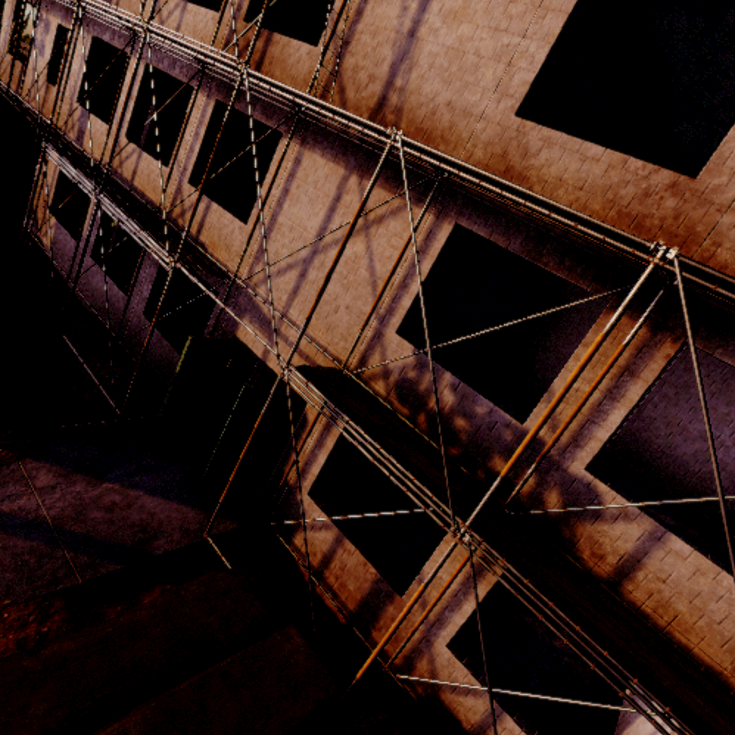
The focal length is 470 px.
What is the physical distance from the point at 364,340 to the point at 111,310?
33.3 ft

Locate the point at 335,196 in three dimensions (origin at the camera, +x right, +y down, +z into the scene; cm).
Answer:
(-66, -348, 993)

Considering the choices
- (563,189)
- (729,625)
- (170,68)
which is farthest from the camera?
(170,68)

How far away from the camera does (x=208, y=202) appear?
12.5m

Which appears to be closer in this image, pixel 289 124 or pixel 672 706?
pixel 672 706

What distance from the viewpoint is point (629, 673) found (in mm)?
4835

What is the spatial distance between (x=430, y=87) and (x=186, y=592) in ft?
31.6

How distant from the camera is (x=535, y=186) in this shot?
7.50m

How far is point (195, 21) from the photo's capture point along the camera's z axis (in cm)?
1309

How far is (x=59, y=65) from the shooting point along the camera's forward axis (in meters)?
19.9

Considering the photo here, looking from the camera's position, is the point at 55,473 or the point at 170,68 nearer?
the point at 55,473

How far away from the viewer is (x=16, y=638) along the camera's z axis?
20.8ft

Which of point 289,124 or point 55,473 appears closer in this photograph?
point 55,473

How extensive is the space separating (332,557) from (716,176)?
8907mm

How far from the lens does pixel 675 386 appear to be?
42.4 ft

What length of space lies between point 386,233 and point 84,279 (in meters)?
12.4

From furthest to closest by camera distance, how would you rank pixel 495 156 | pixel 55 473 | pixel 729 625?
pixel 55 473, pixel 495 156, pixel 729 625

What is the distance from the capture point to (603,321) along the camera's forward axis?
680 cm

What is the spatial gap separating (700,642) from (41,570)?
31.6 feet

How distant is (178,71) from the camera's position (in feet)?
44.1

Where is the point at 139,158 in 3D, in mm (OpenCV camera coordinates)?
(-6792, -6187, 14557)

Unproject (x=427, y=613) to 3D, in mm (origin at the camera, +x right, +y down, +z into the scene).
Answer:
(1051, 4273, 7906)

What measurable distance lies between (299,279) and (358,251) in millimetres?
1642
